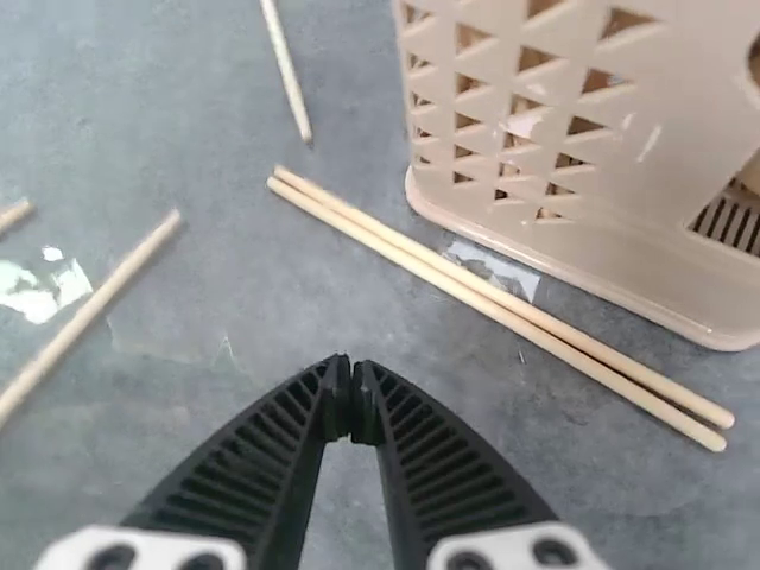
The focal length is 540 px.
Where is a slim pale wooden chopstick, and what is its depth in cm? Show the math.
Position in the image: (643, 374)
Opposite edges: (274, 172), (732, 423)
Apparent size = √((732 − 274)² + (423 − 172)²) = 522 px
Real size ≈ 19.3 cm
Distance from the camera = focal length × real size ÷ apparent size = 540 × 19.3 ÷ 522 = 20.0 cm
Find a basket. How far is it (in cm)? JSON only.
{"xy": [584, 131], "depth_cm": 13.4}
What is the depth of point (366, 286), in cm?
21.1
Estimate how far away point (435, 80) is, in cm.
14.7
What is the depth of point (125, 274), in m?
0.224
